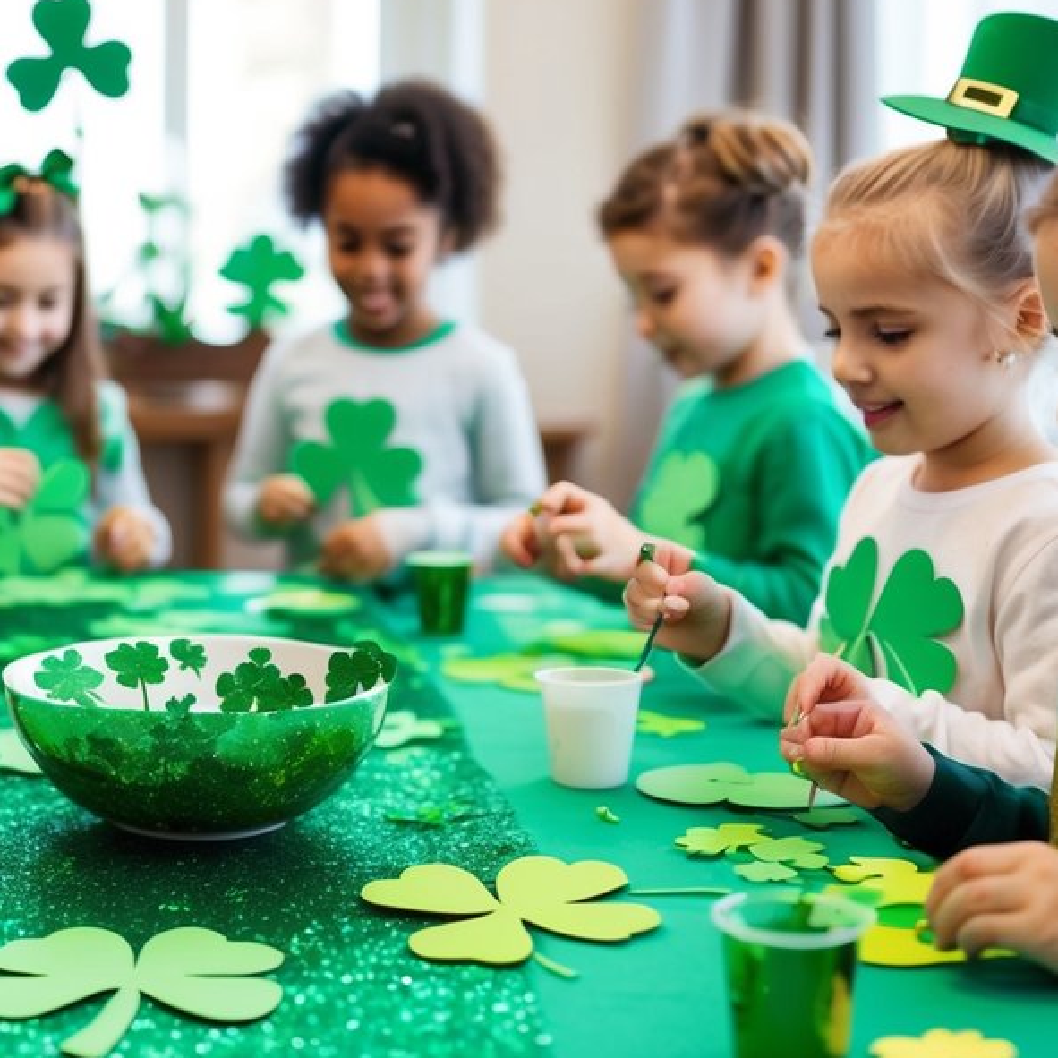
Of the two, the green bowl and the girl wearing green leprechaun hat located at [946, 439], the farther is the girl wearing green leprechaun hat.
At full length, the green bowl measures close to 21 cm.
